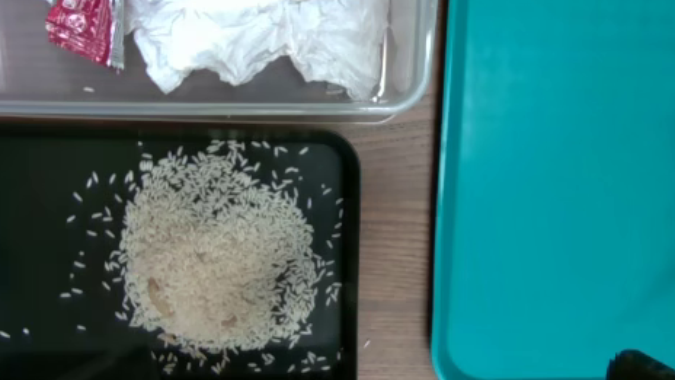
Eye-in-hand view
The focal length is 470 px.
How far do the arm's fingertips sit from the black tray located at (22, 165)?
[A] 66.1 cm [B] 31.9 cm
[B] 31.9 cm

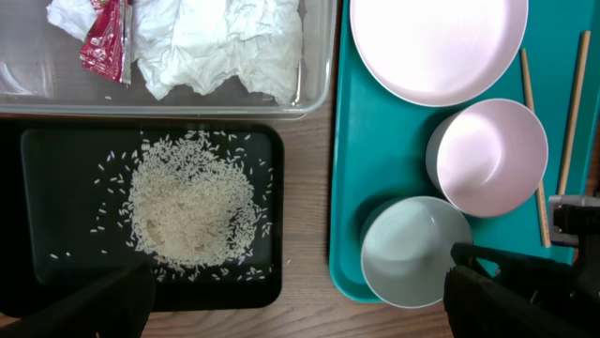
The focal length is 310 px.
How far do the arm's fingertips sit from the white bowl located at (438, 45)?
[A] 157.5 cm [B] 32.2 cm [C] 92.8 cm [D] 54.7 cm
[B] 32.2 cm

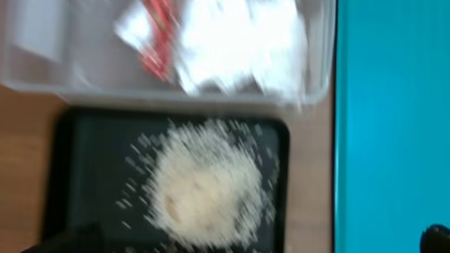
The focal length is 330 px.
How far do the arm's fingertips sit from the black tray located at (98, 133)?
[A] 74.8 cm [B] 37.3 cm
[B] 37.3 cm

